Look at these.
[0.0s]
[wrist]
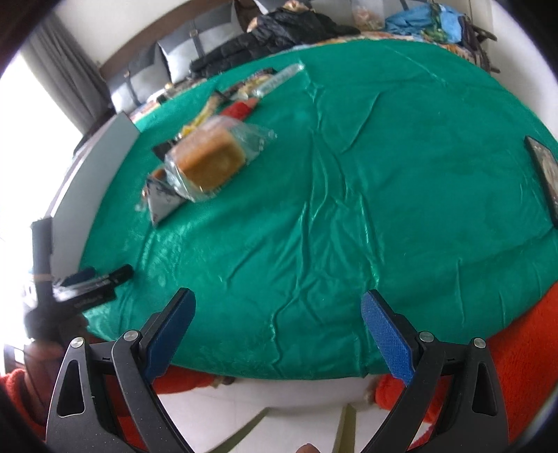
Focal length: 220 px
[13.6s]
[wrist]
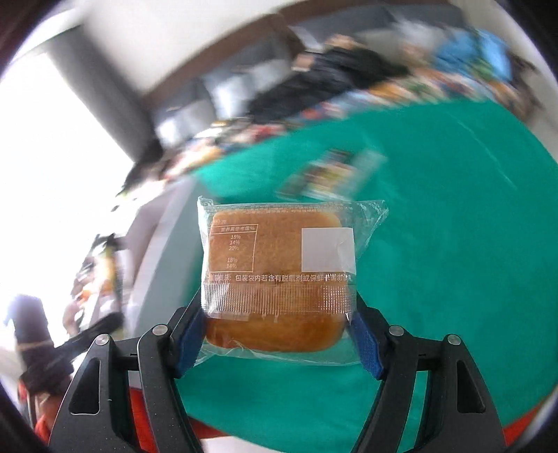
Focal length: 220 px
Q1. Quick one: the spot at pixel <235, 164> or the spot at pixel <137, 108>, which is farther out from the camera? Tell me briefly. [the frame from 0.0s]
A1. It's the spot at pixel <137, 108>.

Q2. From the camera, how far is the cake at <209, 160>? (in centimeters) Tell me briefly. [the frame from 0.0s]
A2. Looks like 21.4 cm.

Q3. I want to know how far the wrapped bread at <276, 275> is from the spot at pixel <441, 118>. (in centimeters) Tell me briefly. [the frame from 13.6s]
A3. Looks like 56.3 cm.

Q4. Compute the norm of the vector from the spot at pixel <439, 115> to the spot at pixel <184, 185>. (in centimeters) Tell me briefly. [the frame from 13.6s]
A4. approx 67.4 cm

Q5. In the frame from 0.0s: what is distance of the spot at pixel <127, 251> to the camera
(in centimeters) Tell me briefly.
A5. 24.5 cm from the camera.

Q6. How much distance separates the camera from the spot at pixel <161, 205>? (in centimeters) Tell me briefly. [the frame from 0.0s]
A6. Estimated at 23.4 cm.

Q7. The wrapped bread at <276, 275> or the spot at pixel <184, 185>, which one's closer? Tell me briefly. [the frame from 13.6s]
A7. The wrapped bread at <276, 275>, by the look of it.

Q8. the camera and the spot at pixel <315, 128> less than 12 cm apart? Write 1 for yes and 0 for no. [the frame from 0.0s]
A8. 0

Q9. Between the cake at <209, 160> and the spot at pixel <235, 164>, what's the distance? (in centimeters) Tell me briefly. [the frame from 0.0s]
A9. It comes to 3.1 cm.

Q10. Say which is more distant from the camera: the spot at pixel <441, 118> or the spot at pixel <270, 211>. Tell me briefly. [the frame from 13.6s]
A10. the spot at pixel <441, 118>

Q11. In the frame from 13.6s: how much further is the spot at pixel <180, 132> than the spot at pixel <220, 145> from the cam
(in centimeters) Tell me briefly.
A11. Looks like 32.8 cm.

